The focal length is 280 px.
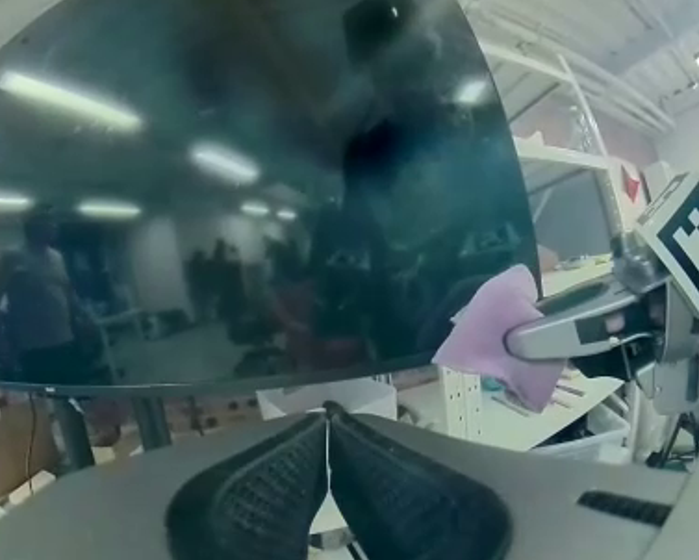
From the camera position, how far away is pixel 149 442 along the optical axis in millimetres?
417

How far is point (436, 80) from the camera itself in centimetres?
29.1

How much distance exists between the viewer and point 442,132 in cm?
29.7

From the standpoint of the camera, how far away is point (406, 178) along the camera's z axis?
297 millimetres

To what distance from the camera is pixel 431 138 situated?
296mm

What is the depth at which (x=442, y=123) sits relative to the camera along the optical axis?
0.296 m

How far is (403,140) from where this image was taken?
0.293 m

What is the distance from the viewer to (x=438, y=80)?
0.956ft

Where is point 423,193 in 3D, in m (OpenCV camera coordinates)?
(0.083, -0.096, 0.300)

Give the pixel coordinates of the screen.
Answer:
(217,160)

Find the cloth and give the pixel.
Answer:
(499, 336)

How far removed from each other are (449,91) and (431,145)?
8.0 centimetres

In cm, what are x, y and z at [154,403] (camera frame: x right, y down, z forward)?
(-35.6, 23.1, 42.5)
